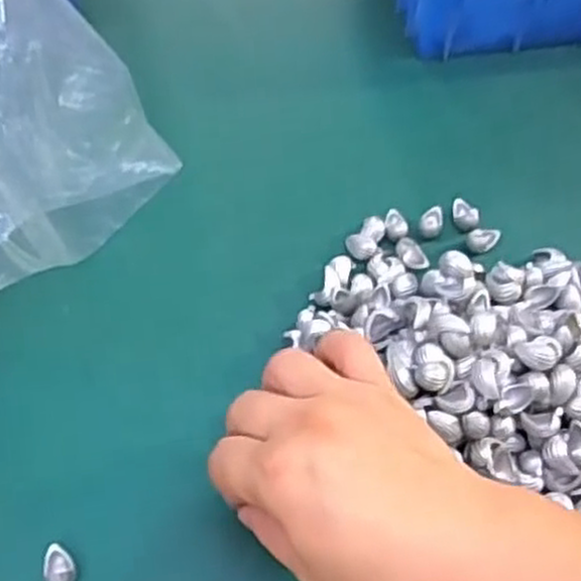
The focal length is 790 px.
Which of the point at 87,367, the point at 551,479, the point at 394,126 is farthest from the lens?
the point at 394,126

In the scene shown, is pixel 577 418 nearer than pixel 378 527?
No

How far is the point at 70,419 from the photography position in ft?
1.226

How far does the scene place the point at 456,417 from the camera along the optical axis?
13.72 inches

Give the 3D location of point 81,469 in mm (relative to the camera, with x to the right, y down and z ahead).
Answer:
(-96, 82, 358)

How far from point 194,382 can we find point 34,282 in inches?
4.02

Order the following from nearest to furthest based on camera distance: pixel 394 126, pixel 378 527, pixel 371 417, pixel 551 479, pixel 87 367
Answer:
1. pixel 378 527
2. pixel 371 417
3. pixel 551 479
4. pixel 87 367
5. pixel 394 126

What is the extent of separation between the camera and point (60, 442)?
36.7 centimetres

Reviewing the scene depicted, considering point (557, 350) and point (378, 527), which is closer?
point (378, 527)

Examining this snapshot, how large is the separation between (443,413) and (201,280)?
0.475ft

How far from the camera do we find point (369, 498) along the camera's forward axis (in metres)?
0.267

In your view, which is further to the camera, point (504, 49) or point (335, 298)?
point (504, 49)

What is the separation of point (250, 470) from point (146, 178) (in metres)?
0.218

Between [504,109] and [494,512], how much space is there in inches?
11.94

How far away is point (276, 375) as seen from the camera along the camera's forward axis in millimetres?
320

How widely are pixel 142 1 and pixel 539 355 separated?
0.344 metres

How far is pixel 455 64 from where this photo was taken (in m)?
0.510

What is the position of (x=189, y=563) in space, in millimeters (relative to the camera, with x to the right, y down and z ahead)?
(-44, 118, 334)

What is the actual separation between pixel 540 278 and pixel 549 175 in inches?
3.67

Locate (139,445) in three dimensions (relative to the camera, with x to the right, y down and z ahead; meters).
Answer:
(-0.070, 0.073, 0.365)

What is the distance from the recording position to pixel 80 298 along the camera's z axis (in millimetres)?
410

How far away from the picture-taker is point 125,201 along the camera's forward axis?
1.444ft

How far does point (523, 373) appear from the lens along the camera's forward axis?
363 mm
